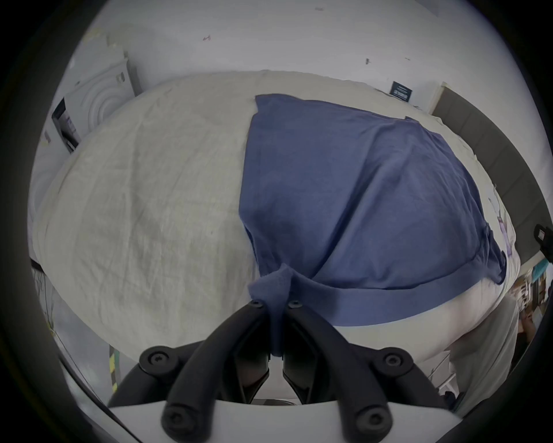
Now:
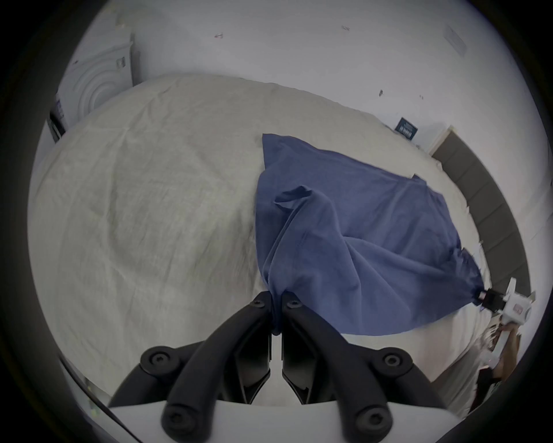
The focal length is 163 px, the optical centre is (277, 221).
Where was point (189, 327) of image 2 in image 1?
[189, 216]
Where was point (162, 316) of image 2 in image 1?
[167, 213]
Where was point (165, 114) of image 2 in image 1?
[172, 103]
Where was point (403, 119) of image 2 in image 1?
[395, 83]
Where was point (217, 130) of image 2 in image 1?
[217, 102]
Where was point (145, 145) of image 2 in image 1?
[160, 122]
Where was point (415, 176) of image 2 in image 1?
[407, 117]
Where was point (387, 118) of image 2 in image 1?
[379, 85]
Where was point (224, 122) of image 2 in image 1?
[222, 97]
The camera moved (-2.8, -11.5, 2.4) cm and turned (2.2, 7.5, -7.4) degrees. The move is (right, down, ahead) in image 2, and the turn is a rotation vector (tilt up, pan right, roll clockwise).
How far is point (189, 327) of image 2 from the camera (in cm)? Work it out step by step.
In image 1: (189, 216)
Lens distortion: too large to triangulate
Estimated depth ~ 12.1 cm
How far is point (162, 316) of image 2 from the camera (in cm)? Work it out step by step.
In image 1: (167, 213)
Lens distortion: too large to triangulate
Estimated depth ~ 11.8 cm
